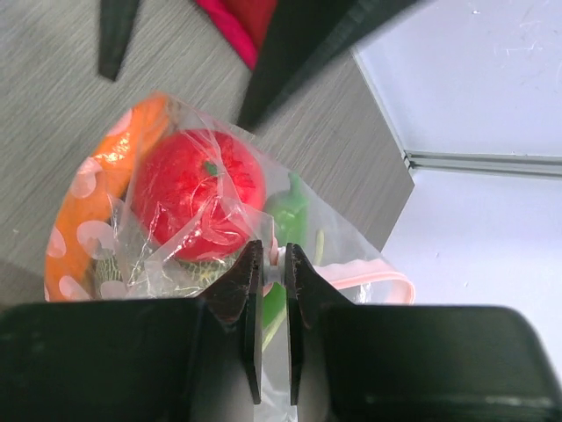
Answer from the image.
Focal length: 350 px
camera to pixel <386, 206> distance pls
In mm, please. Return JSON.
Answer:
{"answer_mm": 689}
Can you tell me which is farther away, pixel <342, 381> or pixel <479, 55>? Return JSON.
Answer:
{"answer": "pixel <479, 55>"}
Need depth of pixel <159, 68> from the camera. In mm, please. Return JSON.
Answer:
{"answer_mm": 355}
Check which of pixel <379, 341> and pixel <167, 177> is farther from the camera. Return JSON.
Answer:
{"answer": "pixel <167, 177>"}
